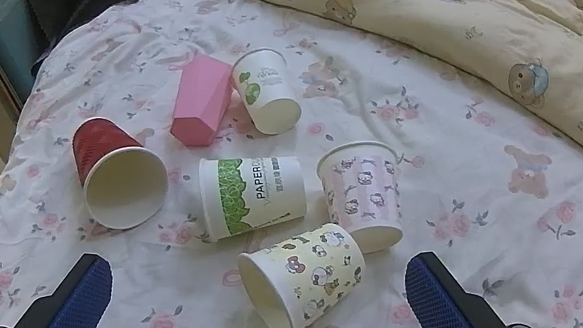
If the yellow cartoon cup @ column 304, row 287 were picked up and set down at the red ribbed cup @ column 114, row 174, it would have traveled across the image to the left.
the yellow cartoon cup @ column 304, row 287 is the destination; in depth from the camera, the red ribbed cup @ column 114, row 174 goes closer
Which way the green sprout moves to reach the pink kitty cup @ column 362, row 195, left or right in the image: right.
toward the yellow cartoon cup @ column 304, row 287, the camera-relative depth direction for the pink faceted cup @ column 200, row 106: closer
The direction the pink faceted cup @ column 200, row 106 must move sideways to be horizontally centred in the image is right.
